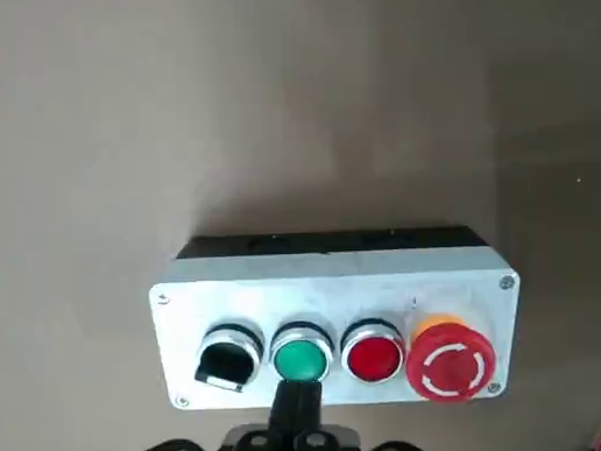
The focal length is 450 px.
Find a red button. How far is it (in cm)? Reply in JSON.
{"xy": [452, 361], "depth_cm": 19.3}
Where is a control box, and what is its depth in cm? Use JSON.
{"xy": [387, 316], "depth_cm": 20.8}
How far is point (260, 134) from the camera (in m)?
0.243
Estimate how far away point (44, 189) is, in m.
0.251
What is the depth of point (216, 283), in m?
0.205
